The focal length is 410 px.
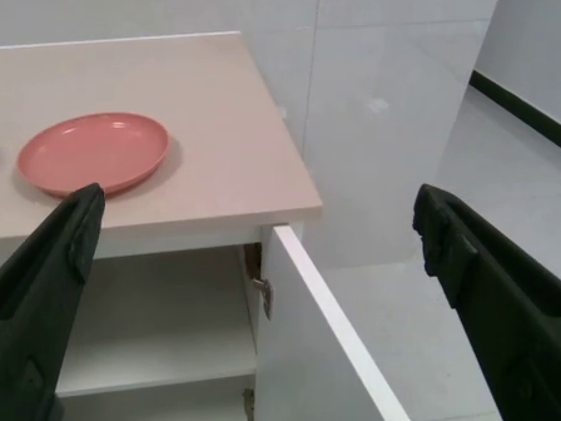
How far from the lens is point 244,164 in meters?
0.454

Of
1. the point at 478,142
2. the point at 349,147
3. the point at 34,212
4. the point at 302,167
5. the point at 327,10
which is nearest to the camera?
the point at 34,212

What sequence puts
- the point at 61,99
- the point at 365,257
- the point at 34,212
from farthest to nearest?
the point at 365,257, the point at 61,99, the point at 34,212

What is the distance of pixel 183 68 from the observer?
2.162 feet

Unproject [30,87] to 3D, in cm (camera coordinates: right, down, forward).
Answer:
(-39.1, -19.4, 59.0)

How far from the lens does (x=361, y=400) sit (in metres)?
0.305

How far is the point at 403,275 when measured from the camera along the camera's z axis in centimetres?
131.6

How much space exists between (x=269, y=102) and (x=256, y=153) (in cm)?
13.4

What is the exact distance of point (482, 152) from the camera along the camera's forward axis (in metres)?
1.726

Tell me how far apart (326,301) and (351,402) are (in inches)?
3.08

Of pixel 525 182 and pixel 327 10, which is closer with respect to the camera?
pixel 327 10

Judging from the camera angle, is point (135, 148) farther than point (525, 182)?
No

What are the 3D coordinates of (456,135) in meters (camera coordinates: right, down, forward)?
(0.728, -0.313, 1.796)

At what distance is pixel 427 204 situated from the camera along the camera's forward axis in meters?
0.123

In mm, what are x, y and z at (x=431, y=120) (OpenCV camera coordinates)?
(401, -242, 1147)

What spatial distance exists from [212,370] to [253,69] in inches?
19.30

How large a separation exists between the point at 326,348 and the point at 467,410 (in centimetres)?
87.6

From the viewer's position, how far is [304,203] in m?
0.405

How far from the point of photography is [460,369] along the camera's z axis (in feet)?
3.633

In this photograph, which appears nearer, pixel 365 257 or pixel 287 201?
pixel 287 201

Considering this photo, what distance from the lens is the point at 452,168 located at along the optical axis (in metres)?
1.653

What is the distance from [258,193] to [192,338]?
0.371 m

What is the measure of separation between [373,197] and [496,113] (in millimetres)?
972
